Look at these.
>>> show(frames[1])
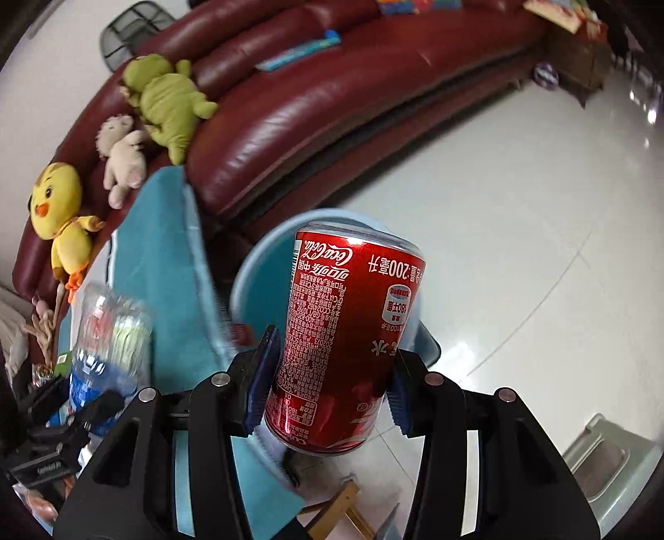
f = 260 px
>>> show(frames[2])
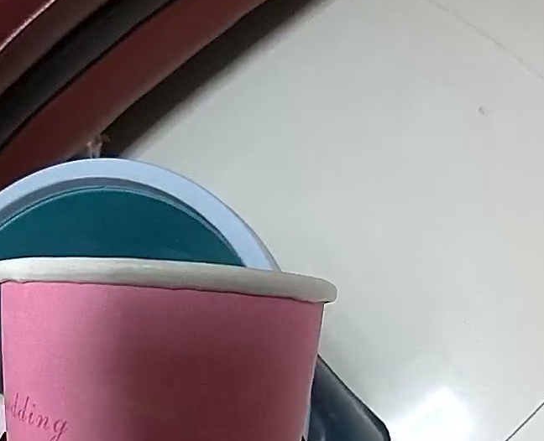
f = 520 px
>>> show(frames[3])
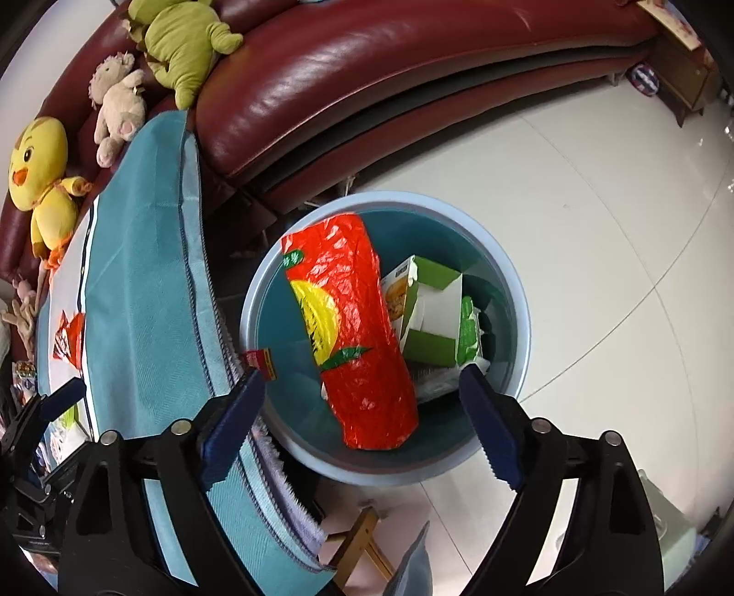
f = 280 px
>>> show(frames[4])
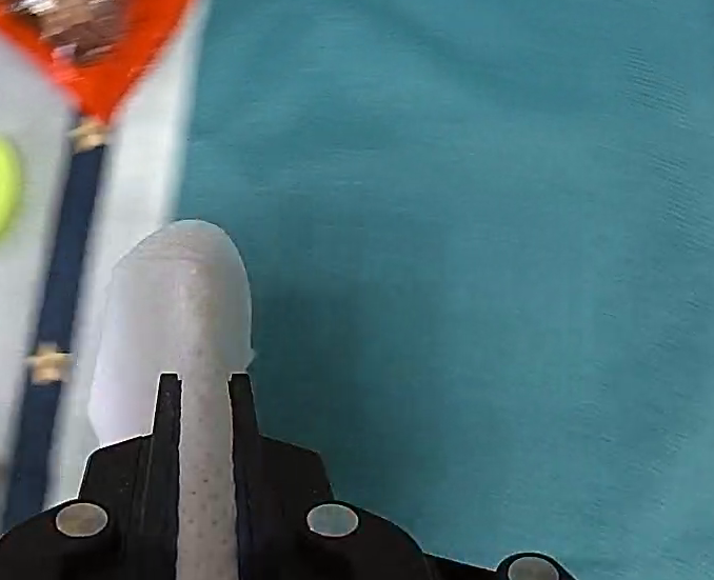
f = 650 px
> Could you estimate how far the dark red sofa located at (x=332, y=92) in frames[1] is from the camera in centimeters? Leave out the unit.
50.7
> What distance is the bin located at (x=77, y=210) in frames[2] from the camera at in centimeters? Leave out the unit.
26.7
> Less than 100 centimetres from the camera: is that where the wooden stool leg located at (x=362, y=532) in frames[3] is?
yep
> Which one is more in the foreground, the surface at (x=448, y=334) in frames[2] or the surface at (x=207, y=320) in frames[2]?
surface at (x=207, y=320) in frames[2]
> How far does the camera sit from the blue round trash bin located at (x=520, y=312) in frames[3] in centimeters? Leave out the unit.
17.4
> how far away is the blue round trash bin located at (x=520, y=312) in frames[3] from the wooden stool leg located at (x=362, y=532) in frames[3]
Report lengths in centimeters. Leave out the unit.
56.0
